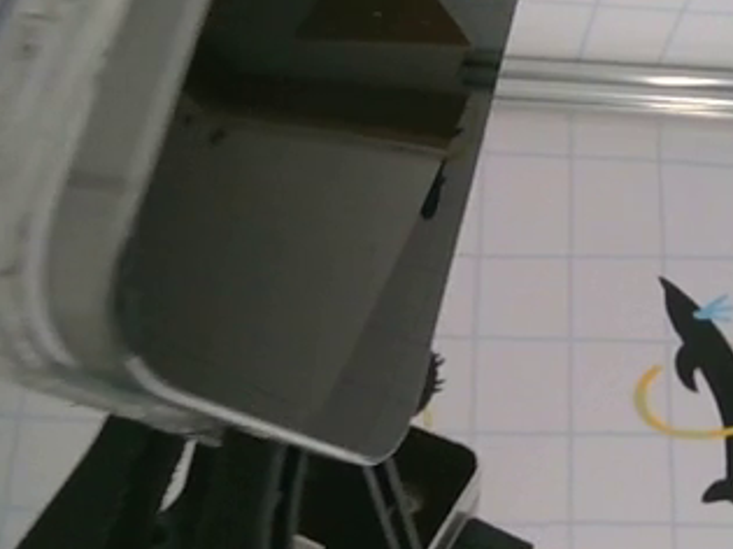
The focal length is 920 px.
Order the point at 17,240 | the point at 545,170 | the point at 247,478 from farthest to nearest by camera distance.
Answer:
the point at 545,170
the point at 247,478
the point at 17,240

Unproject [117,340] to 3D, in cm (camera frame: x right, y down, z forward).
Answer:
(-2.0, 0.6, 7.7)

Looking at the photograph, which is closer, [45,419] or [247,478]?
[247,478]

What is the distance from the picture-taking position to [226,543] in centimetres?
11.0

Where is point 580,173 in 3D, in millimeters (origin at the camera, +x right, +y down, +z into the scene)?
(179, -84, 755)

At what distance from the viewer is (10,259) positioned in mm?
74

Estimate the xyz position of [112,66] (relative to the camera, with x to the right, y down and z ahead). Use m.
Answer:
(-0.020, -0.017, 0.075)

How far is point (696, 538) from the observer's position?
0.655 meters

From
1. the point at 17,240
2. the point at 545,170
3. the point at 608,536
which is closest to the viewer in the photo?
the point at 17,240

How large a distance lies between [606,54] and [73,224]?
733 mm

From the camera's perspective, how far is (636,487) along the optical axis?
0.669 meters

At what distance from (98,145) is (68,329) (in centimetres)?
1.5

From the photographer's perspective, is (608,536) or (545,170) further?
(545,170)

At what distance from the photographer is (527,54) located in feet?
2.483

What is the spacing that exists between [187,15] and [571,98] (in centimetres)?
71.7

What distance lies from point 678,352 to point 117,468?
0.647m

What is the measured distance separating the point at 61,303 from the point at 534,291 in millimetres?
667

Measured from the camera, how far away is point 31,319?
0.074 meters

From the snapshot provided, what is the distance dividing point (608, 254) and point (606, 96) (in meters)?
0.135

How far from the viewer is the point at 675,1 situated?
2.218 feet

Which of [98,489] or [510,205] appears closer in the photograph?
[98,489]

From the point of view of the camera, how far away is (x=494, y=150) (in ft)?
2.507

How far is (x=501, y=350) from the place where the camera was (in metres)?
0.707
